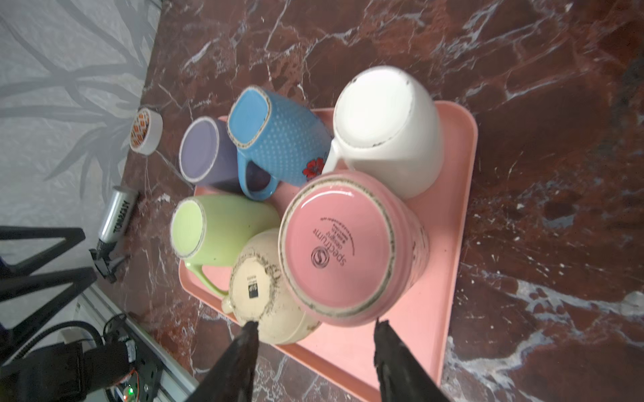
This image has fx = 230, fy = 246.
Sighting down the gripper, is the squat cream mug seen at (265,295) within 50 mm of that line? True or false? false
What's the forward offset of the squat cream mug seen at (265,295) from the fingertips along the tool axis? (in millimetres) 71 mm
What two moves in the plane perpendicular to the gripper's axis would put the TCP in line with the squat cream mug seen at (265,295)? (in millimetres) 37 mm to the left, 58 mm down
